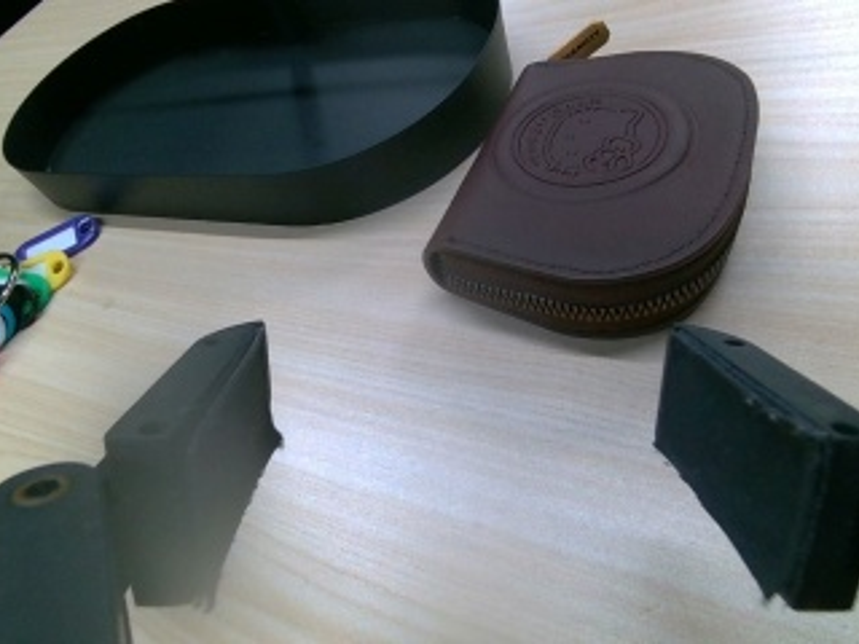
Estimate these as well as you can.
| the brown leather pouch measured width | 0.08 meters. |
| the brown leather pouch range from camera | 0.16 meters. |
